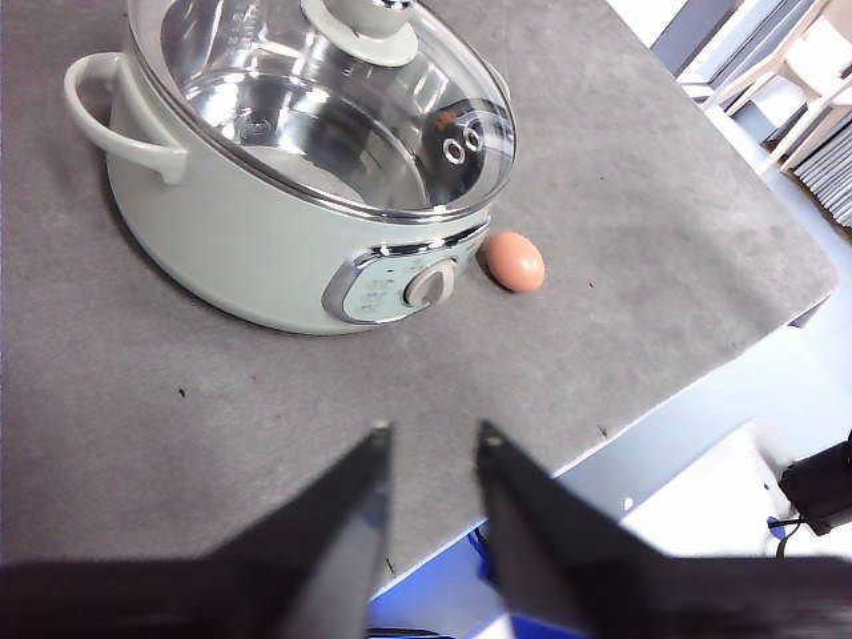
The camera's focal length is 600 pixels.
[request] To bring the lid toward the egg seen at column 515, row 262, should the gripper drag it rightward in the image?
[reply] yes
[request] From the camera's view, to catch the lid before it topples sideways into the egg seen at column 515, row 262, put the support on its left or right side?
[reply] right
